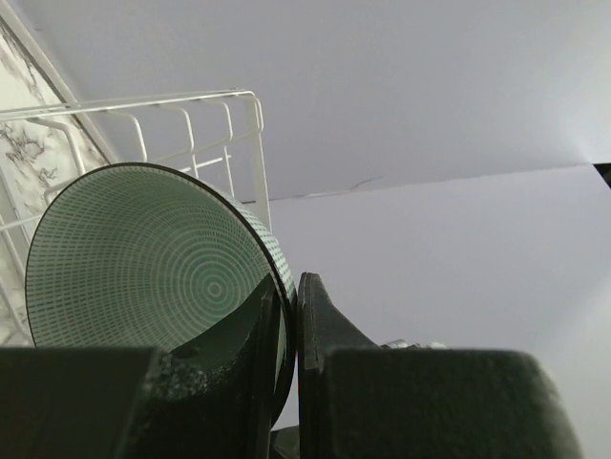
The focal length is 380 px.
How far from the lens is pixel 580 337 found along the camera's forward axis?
645 mm

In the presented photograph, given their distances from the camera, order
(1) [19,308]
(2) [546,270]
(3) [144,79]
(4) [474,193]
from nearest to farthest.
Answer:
(1) [19,308] < (3) [144,79] < (2) [546,270] < (4) [474,193]

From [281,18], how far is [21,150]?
28.8 centimetres

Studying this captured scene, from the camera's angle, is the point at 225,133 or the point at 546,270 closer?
the point at 225,133

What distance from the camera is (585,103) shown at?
24.72 inches

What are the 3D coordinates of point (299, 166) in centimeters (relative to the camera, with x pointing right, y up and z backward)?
(-1.7, 12.0, -66.8)

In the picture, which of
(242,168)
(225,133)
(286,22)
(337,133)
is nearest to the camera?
(286,22)

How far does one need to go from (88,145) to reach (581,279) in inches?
33.02

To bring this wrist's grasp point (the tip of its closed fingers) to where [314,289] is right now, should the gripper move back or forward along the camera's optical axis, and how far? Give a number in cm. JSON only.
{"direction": "back", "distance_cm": 2.8}

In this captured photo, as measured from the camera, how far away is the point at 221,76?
46.5 centimetres

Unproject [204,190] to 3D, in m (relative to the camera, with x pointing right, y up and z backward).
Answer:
(-0.036, 0.015, -0.129)

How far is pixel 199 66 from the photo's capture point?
0.445 metres

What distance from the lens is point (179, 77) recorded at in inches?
17.90

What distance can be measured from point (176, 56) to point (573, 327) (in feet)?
2.474

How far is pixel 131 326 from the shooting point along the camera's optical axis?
172 millimetres

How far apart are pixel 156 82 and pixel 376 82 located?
0.289 metres

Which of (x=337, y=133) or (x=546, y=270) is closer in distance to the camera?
(x=337, y=133)

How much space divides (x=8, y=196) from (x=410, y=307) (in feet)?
1.909

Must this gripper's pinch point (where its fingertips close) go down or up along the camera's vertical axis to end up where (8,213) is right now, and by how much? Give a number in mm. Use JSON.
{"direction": "up", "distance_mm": 35}

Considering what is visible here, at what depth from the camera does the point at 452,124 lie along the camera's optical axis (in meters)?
0.627

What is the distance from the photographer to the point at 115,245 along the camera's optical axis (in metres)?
0.165

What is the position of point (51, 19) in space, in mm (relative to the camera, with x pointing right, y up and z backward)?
(-254, 212, -365)

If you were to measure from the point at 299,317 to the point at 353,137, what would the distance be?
1.825ft

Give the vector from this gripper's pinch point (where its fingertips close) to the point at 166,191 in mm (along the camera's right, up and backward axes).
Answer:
(-50, 36, -2)

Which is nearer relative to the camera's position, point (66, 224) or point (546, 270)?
point (66, 224)

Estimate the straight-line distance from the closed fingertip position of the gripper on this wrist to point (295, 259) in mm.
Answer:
553

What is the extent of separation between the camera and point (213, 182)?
66.7cm
